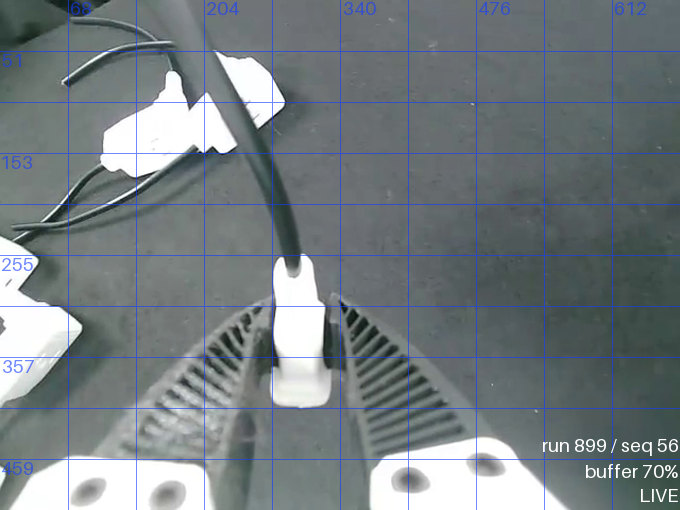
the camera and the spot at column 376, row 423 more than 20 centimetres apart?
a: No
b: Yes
a
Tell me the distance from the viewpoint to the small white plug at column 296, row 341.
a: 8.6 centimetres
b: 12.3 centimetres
b
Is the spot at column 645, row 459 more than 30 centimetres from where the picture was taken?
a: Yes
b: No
b
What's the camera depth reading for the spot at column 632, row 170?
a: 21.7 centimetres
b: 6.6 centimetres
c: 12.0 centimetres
a
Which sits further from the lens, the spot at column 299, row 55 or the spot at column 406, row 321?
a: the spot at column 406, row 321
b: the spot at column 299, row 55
b
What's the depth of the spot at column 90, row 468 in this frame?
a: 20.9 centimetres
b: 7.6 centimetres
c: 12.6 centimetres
b
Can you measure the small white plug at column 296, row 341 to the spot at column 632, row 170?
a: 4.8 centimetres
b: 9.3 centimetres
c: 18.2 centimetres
c
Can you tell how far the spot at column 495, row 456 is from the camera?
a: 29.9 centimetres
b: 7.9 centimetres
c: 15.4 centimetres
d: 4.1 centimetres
b
